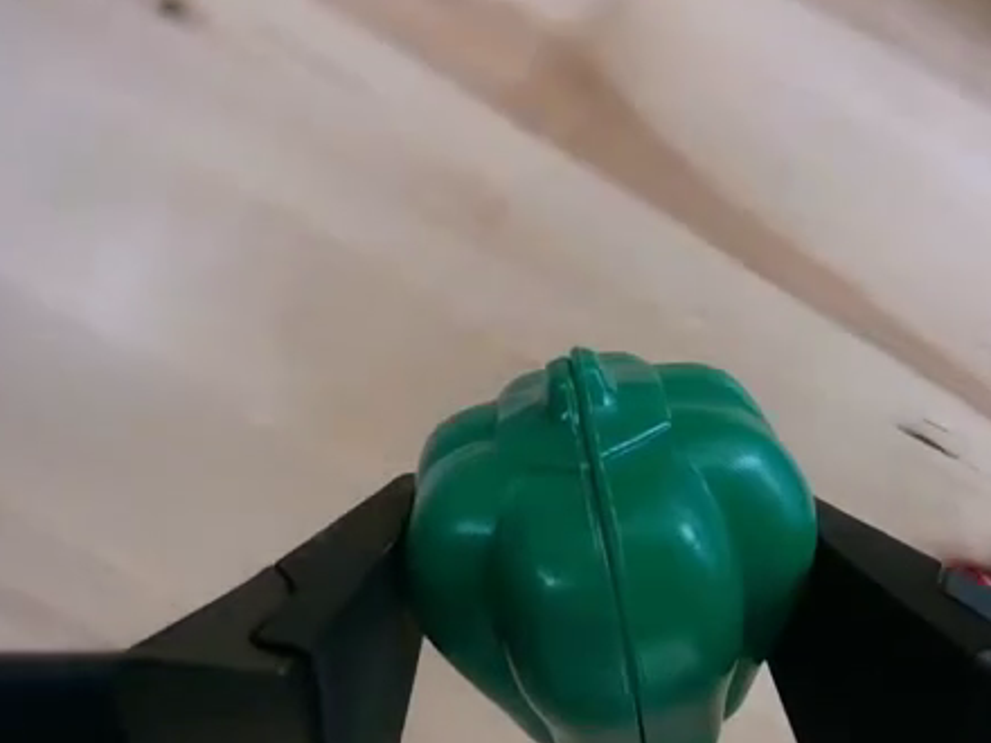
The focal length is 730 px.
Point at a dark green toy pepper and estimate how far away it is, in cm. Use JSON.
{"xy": [613, 527], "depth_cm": 7.4}
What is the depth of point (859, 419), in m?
0.175
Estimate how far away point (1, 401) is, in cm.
16.5
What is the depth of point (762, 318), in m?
0.172
